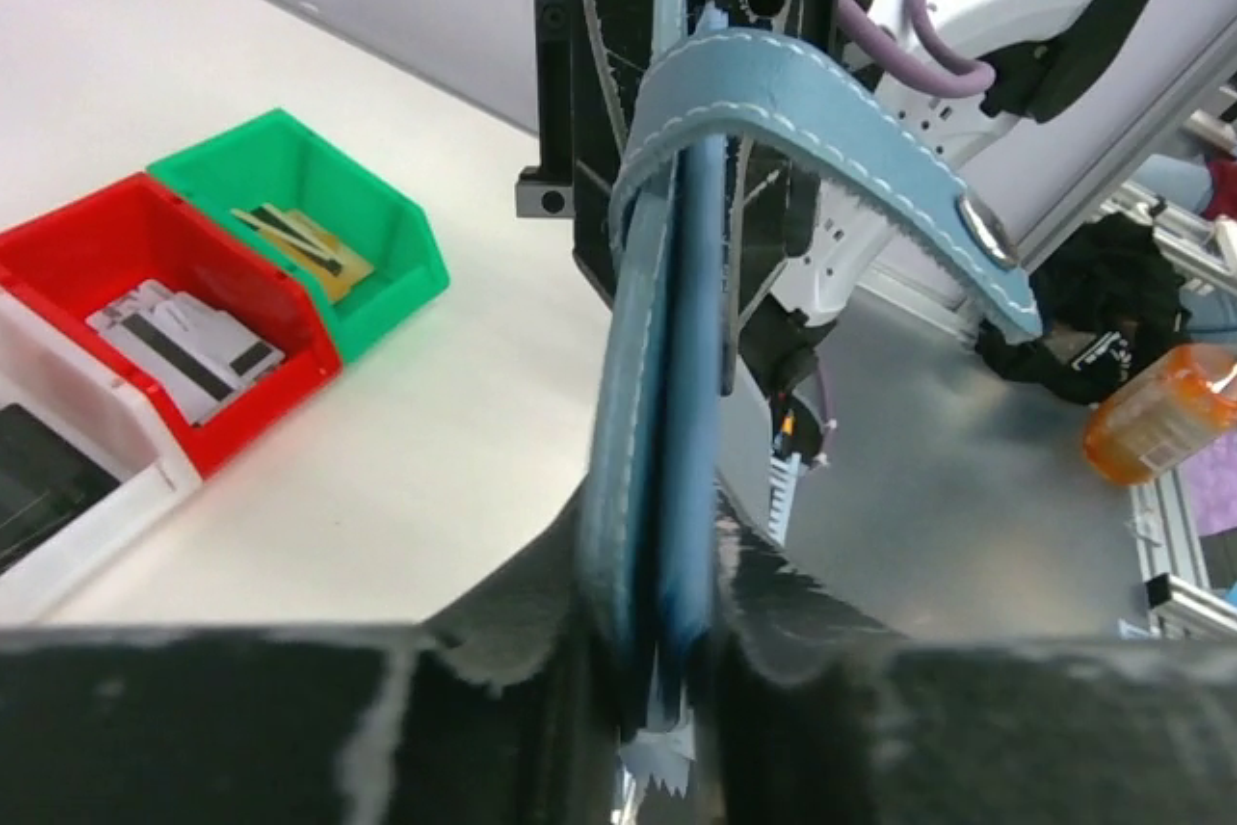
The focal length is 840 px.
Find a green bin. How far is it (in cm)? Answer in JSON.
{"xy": [268, 160], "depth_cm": 63.5}
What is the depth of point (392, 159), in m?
0.767
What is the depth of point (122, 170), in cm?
64.4
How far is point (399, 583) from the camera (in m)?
0.531
